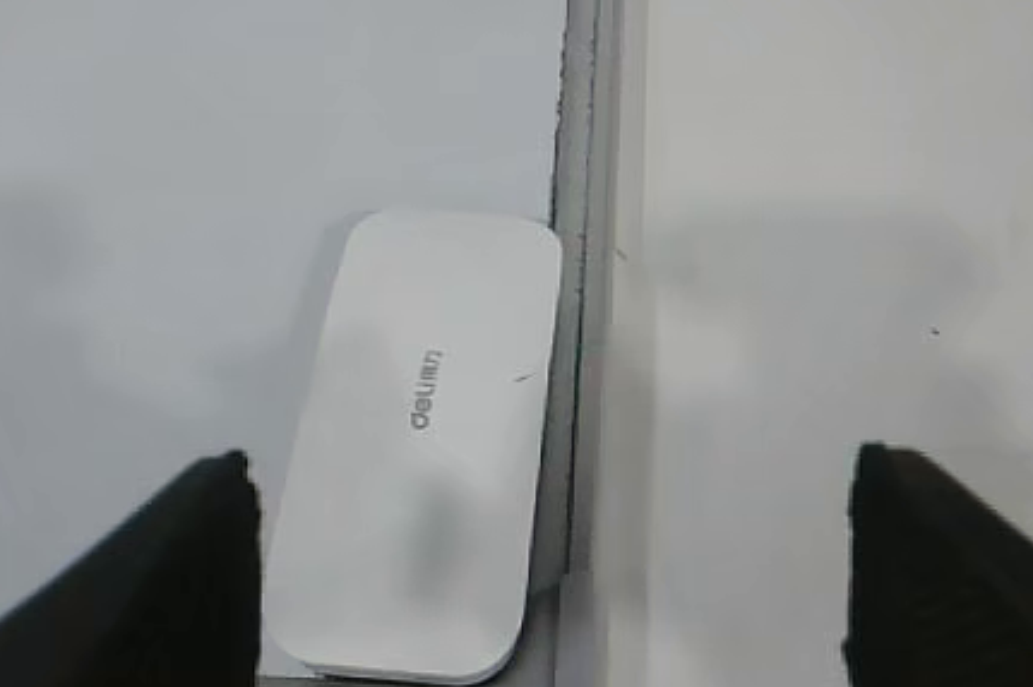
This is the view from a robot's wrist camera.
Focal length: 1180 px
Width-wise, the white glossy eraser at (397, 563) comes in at 59 millimetres.
